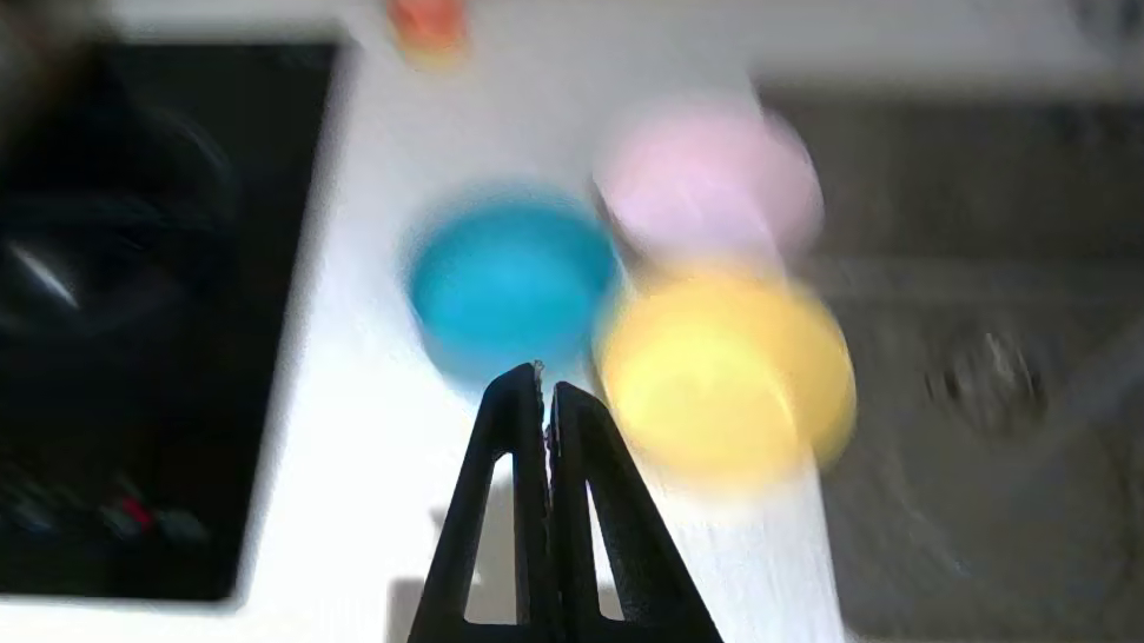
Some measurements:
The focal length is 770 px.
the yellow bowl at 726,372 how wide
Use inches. Around 4.9 inches across.
